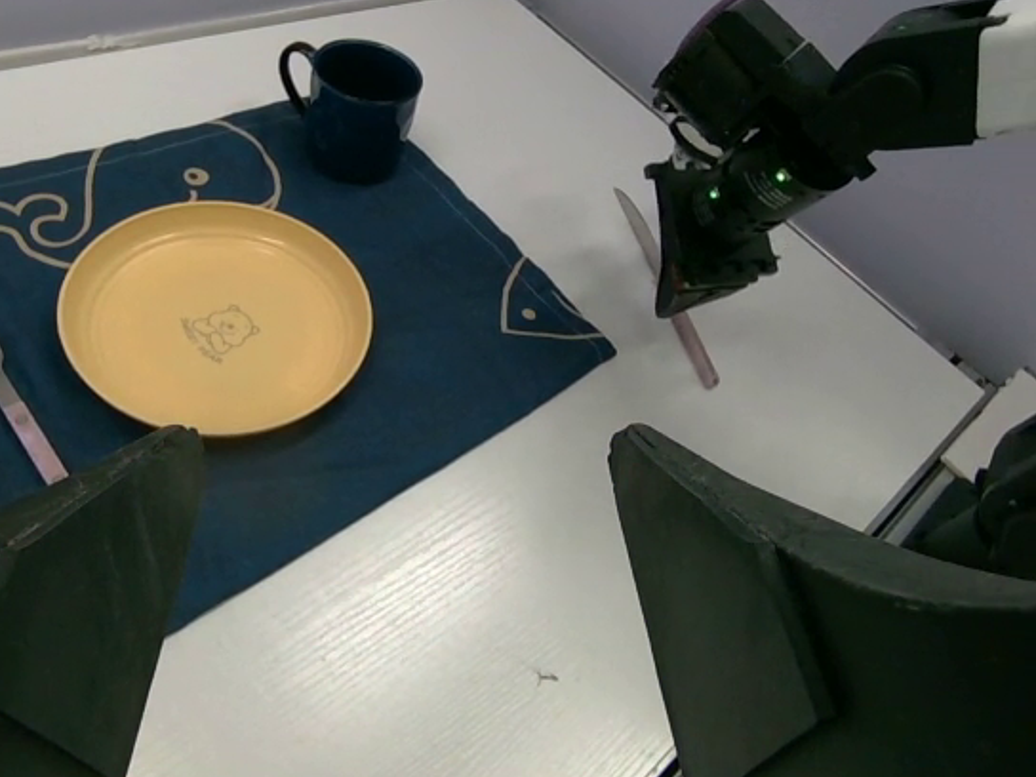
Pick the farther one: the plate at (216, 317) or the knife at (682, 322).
the knife
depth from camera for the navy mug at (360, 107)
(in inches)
22.4 in
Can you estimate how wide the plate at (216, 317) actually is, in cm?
19.7 cm
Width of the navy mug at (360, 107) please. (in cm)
9.7 cm
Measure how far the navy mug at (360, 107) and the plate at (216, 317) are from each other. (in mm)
197 mm
